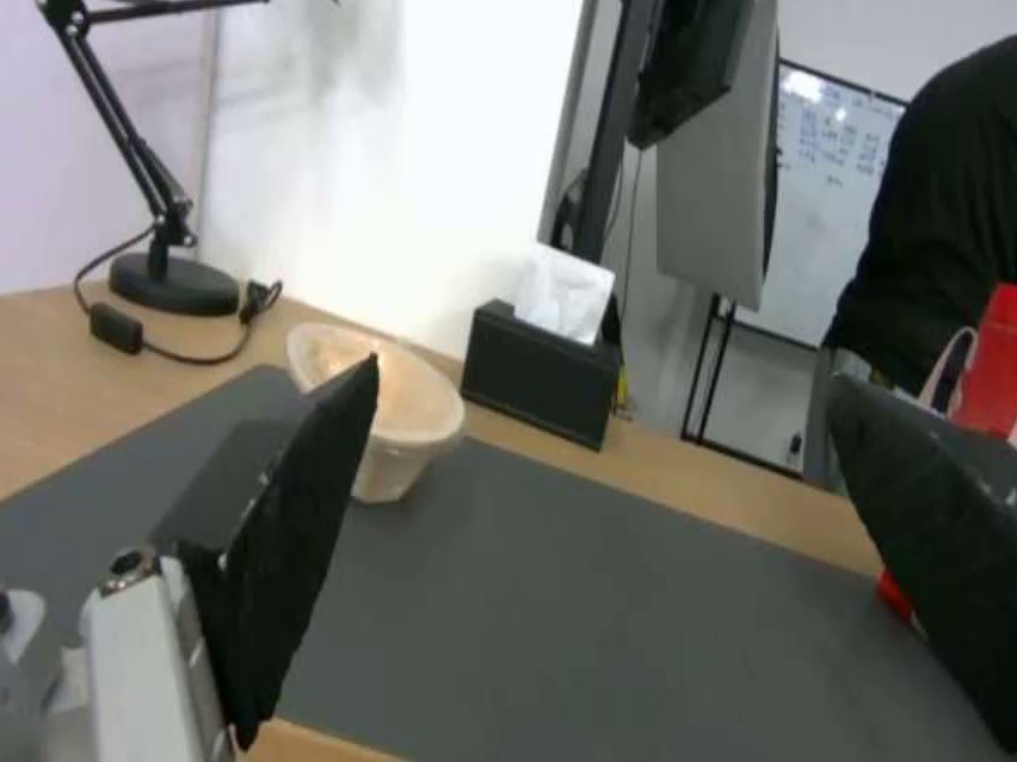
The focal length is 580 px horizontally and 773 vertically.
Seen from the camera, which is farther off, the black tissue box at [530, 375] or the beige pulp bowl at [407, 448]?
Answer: Looks like the black tissue box.
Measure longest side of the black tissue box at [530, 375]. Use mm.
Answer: Estimated 192 millimetres.
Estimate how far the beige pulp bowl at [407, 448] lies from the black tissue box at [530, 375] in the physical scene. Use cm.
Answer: About 33.4 centimetres apart.
